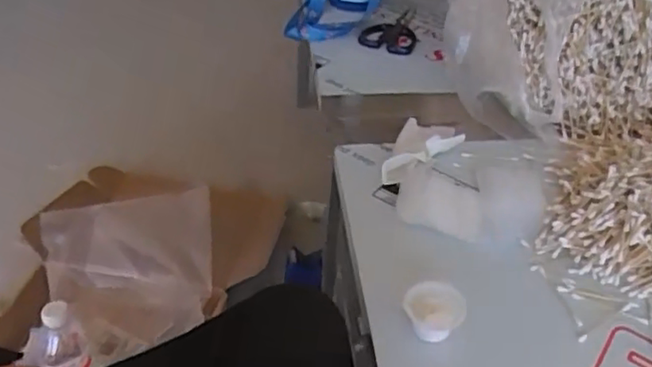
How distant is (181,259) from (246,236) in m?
0.277

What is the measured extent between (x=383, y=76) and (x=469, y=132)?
0.188m

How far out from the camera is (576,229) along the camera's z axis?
2.129ft

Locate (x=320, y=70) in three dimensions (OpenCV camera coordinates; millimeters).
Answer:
(-7, -173, 950)

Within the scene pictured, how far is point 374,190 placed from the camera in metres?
0.718

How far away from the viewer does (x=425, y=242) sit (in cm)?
66.1

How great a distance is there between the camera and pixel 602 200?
25.51 inches

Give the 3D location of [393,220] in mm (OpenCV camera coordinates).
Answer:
(73, 38, 677)

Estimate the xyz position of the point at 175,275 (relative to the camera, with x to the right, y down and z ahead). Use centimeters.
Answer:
(-24.3, 14.7, 108.5)

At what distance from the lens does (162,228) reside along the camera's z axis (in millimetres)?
1087

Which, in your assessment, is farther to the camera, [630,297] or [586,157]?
[586,157]

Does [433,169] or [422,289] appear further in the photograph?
[433,169]

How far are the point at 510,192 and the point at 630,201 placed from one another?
0.437ft

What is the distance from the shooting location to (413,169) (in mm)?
736

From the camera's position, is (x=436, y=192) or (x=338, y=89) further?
(x=338, y=89)

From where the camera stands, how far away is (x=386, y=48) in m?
0.974

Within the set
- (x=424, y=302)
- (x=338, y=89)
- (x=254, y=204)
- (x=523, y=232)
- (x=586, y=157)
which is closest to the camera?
(x=424, y=302)

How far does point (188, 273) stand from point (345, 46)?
0.450m

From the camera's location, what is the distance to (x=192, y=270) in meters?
1.077

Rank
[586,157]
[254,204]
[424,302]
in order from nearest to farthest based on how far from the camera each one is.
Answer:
[424,302] → [586,157] → [254,204]

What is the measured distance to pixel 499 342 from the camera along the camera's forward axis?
0.584 metres

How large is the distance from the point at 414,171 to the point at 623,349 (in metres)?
0.286

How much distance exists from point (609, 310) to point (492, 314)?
114 millimetres
